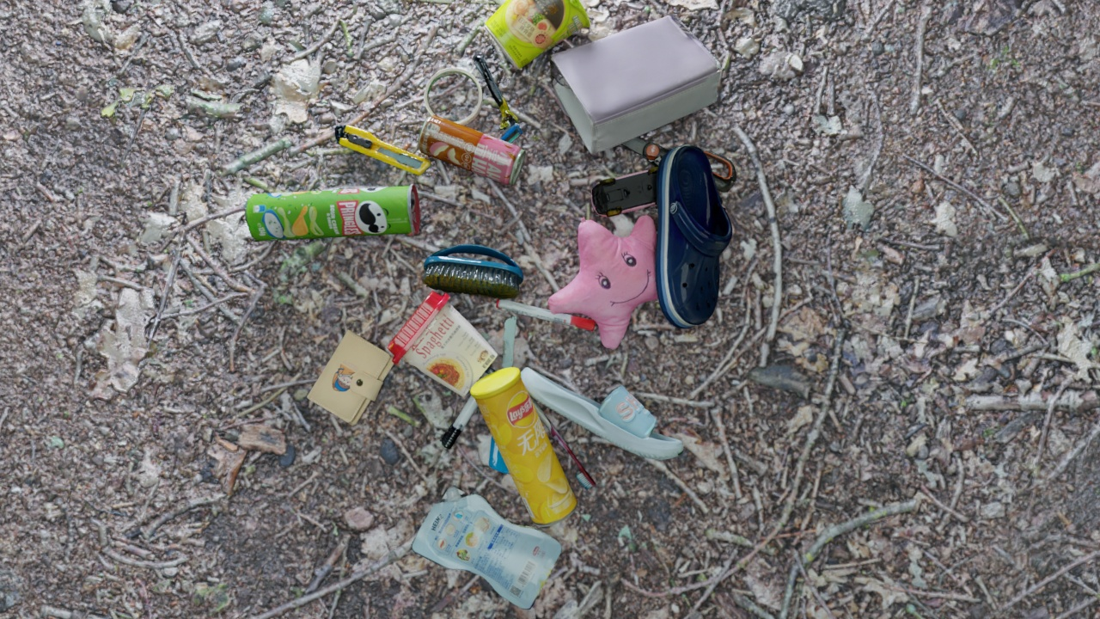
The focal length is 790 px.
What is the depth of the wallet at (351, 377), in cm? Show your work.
Opposite edges: (373, 344), (331, 413)
Real size parallel to the image plane ≈ 11.6 cm
Size in the image = √((373 - 331)² + (413 - 344)²) = 81 px
Depth = focal length · real size / size in the image = 790 · 11.6 / 81 = 113.1 cm
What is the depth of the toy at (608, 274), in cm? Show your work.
Opposite edges: (602, 224), (602, 345)
Real size parallel to the image plane ≈ 16.8 cm
Size in the image = 345 - 224 = 121 px
Depth = focal length · real size / size in the image = 790 · 16.8 / 121 = 109.7 cm
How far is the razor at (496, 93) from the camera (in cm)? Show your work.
Opposite edges: (479, 55), (510, 142)
Real size parallel to the image plane ≈ 13.5 cm
Size in the image = √((510 - 479)² + (142 - 55)²) = 92 px
Depth = focal length · real size / size in the image = 790 · 13.5 / 92 = 115.9 cm
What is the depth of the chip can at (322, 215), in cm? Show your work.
Opposite edges: (245, 215), (421, 208)
Real size parallel to the image plane ≈ 25.0 cm
Size in the image = √((421 - 245)² + (215 - 208)²) = 176 px
Depth = focal length · real size / size in the image = 790 · 25.0 / 176 = 112.2 cm
